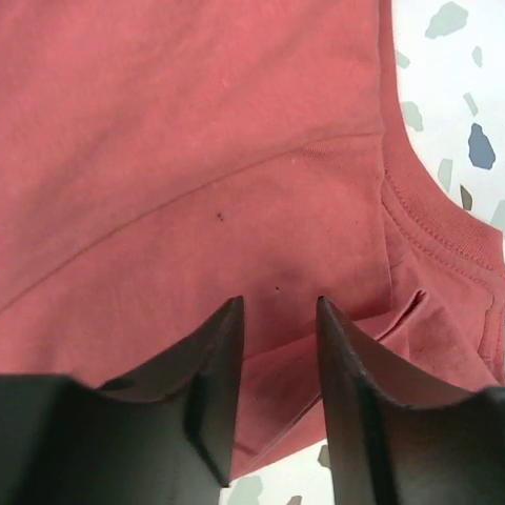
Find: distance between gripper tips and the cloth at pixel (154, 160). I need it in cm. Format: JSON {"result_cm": 7.1}
